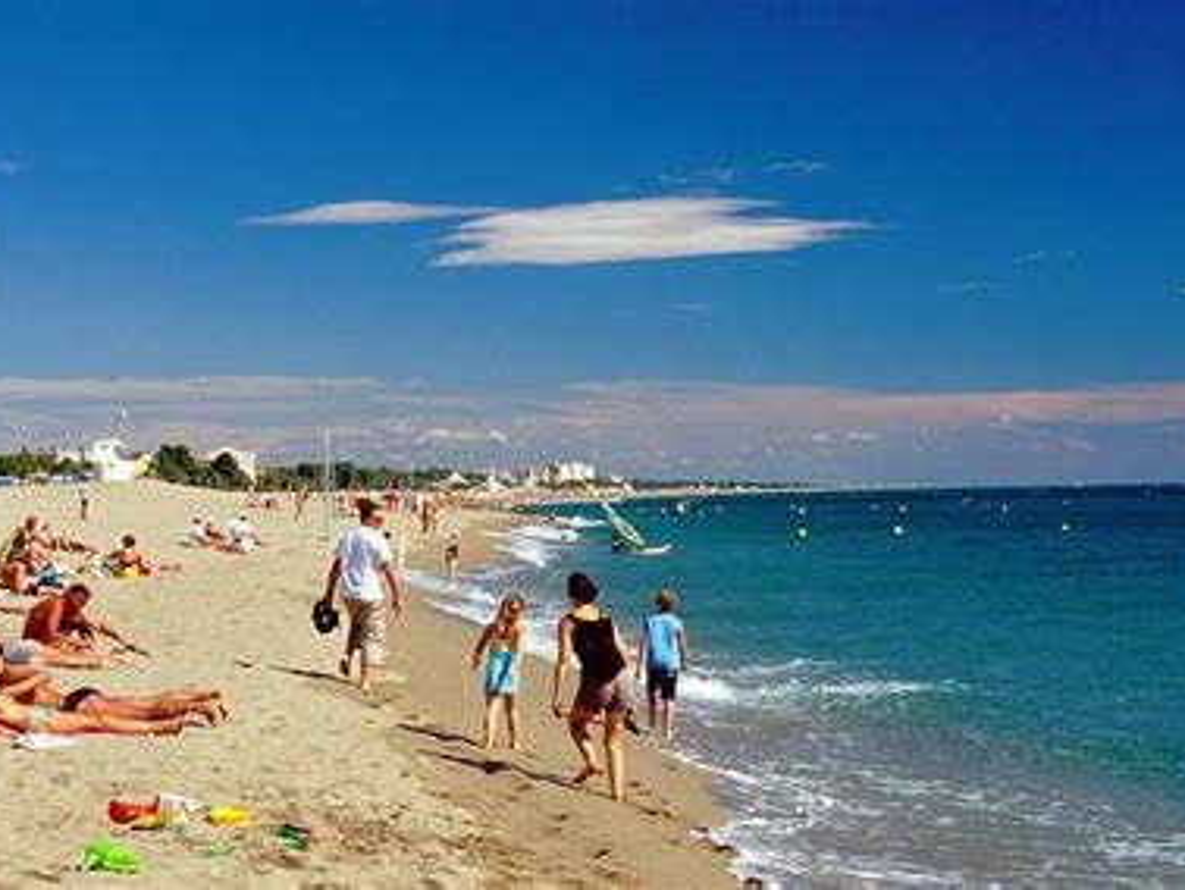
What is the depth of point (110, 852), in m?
7.578
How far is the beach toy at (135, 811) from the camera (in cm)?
853.1
